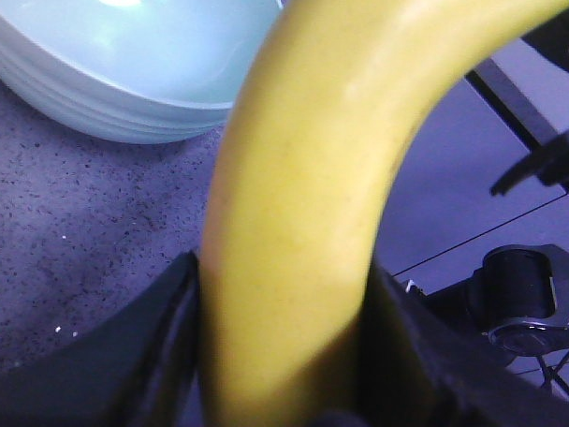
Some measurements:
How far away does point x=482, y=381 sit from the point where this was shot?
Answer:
2.8 in.
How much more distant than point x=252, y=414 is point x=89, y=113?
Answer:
4.9 in.
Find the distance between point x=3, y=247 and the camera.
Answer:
9.5 in.
